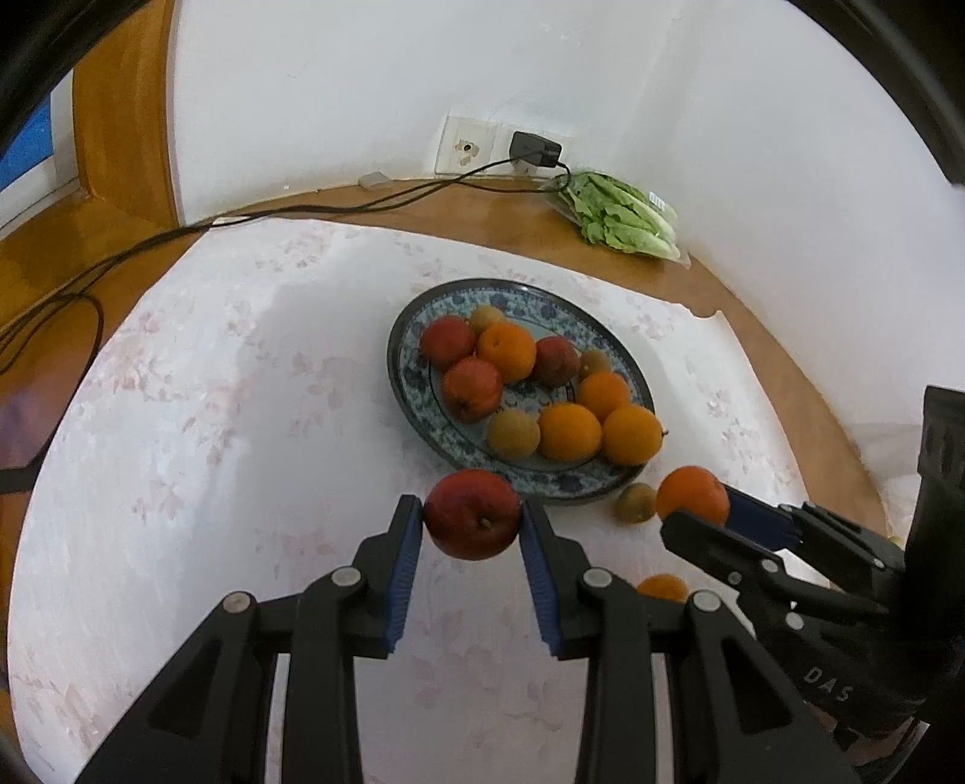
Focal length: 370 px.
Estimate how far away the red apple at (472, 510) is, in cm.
11.8
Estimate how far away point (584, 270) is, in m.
0.37
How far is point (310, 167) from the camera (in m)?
0.33
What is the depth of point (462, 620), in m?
0.15
